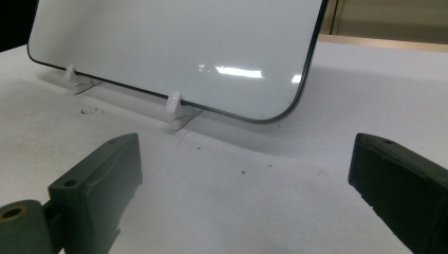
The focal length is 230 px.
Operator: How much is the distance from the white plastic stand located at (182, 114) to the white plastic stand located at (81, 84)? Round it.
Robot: About 7 inches.
